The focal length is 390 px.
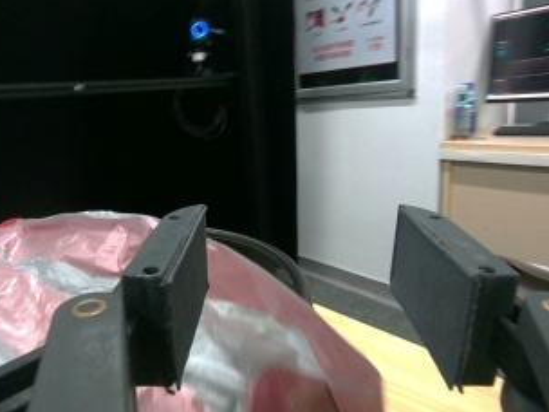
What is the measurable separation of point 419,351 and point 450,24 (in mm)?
1283

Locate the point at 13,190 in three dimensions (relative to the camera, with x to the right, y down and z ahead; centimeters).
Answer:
(-84.9, -5.0, 125.5)

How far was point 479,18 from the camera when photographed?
5.175ft

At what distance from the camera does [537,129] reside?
1.533 m

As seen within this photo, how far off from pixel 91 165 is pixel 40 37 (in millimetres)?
436

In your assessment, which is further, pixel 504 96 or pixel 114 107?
pixel 504 96

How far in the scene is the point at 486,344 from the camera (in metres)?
0.074

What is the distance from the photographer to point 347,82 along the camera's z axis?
5.630 feet

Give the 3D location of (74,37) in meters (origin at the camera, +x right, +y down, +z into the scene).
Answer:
(-0.661, -0.560, 1.286)

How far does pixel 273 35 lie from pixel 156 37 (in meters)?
0.478

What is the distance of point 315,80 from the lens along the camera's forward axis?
1829 millimetres

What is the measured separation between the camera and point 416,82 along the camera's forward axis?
4.948 feet

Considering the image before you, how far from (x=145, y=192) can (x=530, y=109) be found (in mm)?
1889

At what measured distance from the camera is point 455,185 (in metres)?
1.528

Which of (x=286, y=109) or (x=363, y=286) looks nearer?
(x=286, y=109)

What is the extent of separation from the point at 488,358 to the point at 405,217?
0.037 metres

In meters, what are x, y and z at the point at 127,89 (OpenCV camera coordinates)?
(-0.529, -0.419, 1.402)

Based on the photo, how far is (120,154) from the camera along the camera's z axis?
1.486 metres

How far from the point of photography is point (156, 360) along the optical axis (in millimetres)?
75

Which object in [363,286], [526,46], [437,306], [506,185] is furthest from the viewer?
[363,286]

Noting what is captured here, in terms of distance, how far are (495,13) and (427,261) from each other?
197.8cm

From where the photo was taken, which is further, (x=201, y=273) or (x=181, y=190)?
(x=181, y=190)

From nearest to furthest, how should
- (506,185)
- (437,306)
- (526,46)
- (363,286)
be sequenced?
1. (437,306)
2. (506,185)
3. (526,46)
4. (363,286)
